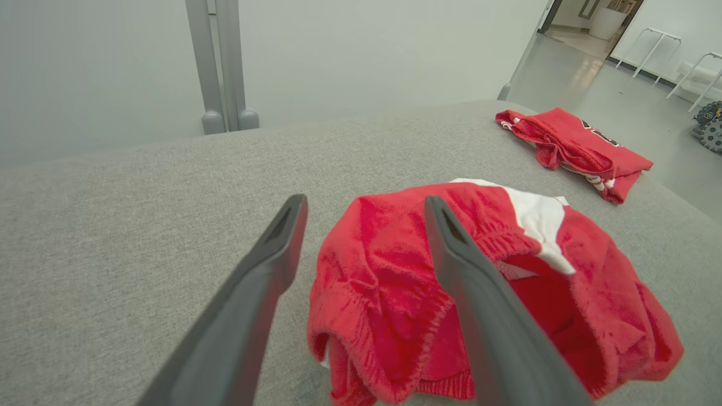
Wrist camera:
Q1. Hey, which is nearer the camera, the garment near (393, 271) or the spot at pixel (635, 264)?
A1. That's the garment near (393, 271).

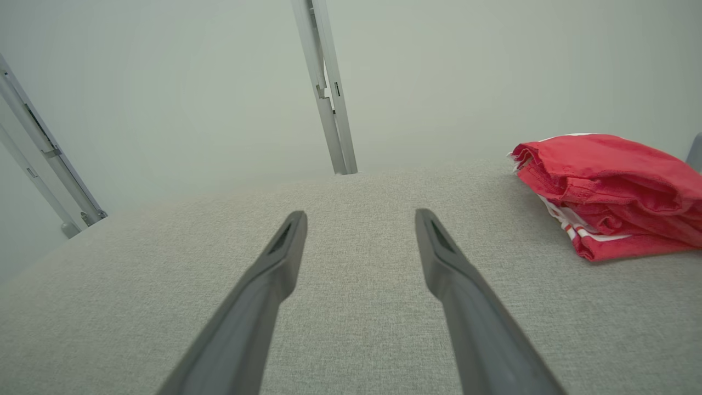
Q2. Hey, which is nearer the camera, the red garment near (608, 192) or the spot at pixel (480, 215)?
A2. That's the red garment near (608, 192).

